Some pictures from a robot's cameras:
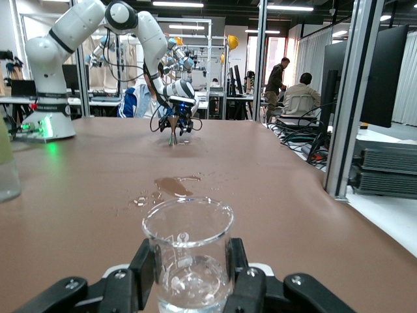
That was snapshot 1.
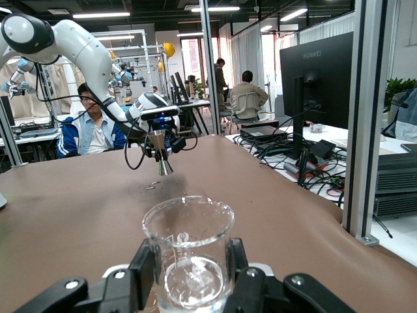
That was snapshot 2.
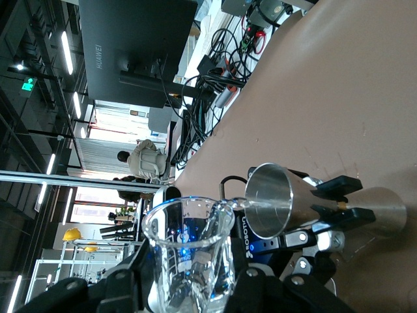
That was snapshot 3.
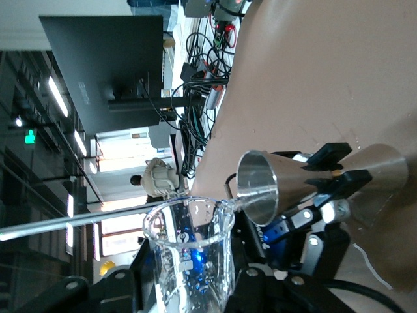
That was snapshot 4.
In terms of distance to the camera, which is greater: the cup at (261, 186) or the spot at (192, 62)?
The more distant is the spot at (192, 62).
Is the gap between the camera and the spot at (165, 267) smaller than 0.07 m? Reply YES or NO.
NO
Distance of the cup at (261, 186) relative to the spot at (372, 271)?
0.206 m
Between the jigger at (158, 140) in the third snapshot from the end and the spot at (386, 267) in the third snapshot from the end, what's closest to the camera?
The spot at (386, 267) in the third snapshot from the end is the nearer one.
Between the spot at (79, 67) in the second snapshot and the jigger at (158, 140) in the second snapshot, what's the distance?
About 0.325 m, straight-line.
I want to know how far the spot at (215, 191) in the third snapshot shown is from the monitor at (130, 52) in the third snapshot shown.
~0.535 m
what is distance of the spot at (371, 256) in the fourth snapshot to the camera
0.285 m or so.
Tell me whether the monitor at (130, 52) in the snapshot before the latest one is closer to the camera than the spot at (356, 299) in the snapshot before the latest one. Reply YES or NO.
NO
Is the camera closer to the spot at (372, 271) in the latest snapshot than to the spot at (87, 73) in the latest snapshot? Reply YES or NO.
YES
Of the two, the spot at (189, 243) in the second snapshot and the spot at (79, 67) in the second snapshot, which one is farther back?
Farther: the spot at (79, 67) in the second snapshot
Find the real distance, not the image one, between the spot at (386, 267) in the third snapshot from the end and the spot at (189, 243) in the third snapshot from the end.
The distance is about 0.466 m.
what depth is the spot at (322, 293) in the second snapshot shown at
Somewhere near 0.099 m.
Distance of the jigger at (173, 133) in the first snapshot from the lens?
Around 1.055 m.
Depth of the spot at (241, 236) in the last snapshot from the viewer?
Roughly 0.243 m.
